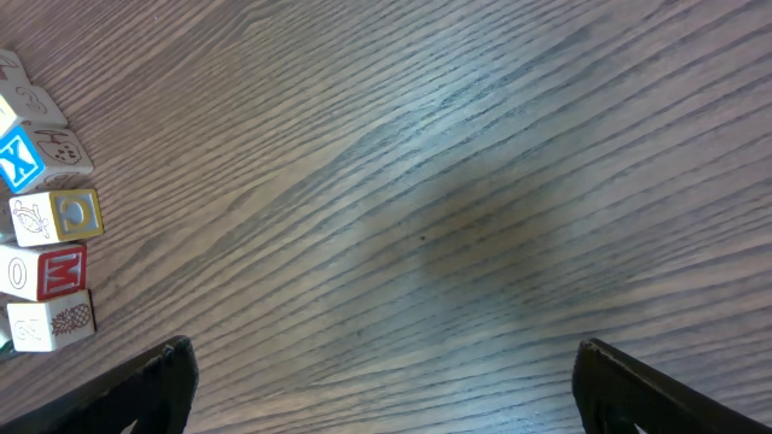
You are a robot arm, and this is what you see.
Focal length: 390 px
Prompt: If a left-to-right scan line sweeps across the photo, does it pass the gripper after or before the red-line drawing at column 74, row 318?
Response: After.

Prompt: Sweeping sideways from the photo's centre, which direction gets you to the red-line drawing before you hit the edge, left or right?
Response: Left.

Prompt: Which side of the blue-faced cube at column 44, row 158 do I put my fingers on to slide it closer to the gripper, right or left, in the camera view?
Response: Left.

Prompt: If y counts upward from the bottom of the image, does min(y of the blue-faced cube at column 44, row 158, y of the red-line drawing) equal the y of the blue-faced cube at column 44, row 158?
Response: No.

